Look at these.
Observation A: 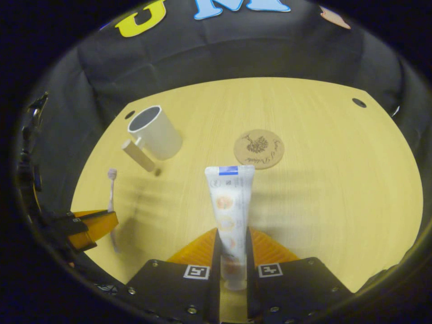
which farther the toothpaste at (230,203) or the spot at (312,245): the spot at (312,245)
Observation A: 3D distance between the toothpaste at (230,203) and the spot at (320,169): 7 inches
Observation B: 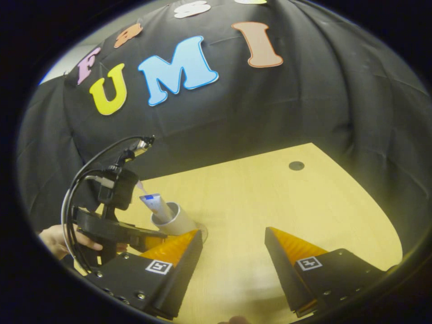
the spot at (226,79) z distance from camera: 18 inches
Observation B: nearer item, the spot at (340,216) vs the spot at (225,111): the spot at (340,216)
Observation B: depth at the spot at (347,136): 18 inches
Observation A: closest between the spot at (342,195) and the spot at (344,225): the spot at (344,225)
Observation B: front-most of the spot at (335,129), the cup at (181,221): the cup at (181,221)
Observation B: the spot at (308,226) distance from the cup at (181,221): 11 inches
